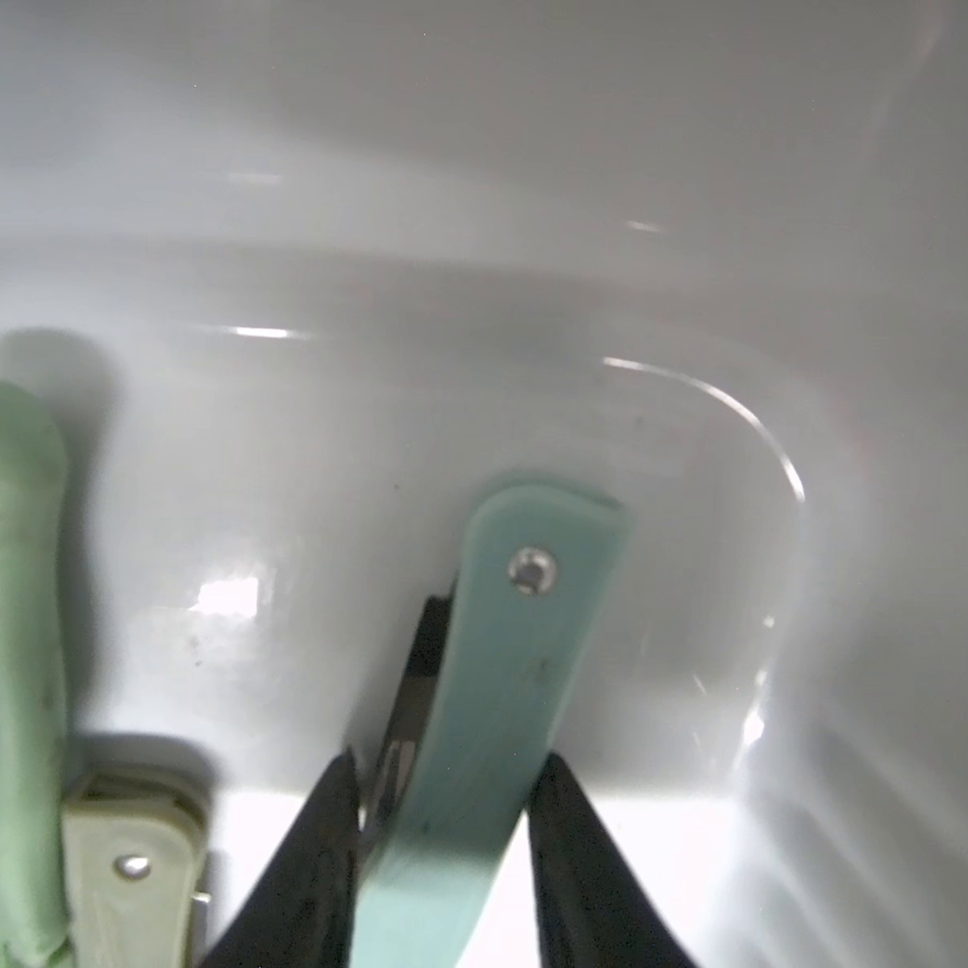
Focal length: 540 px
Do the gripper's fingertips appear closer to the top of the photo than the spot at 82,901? yes
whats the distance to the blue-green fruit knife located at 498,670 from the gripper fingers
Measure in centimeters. 3.1
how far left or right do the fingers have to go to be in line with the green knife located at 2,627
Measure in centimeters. 5.9 left
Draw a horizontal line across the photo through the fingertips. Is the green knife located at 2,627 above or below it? above
